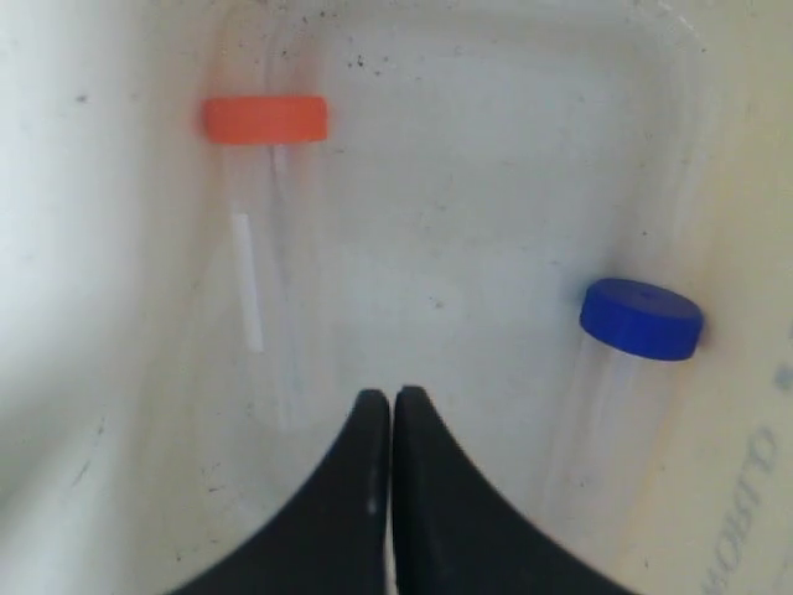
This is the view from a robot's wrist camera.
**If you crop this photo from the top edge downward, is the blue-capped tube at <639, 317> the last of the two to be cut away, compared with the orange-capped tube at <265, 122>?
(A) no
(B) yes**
(B) yes

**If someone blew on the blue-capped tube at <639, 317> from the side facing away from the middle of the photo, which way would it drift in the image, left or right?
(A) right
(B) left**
(B) left

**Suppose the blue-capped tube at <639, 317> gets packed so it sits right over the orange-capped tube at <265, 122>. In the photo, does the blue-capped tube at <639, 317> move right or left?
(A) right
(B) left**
(B) left

